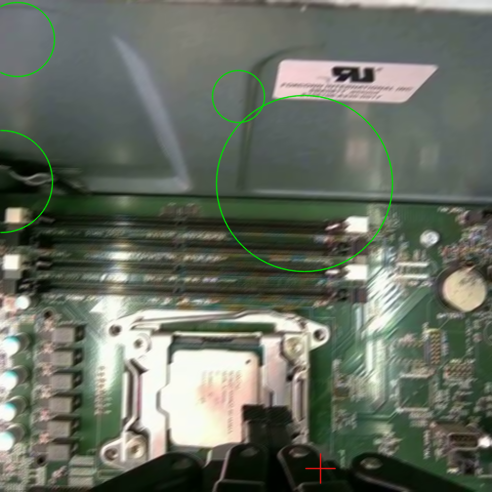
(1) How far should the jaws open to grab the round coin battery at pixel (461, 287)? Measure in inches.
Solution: The physical width of the round coin battery at pixel (461, 287) comes out to 0.9 inches.
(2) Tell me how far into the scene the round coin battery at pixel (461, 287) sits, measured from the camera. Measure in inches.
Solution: Measured from the camera, the round coin battery at pixel (461, 287) is 7.3 inches away.
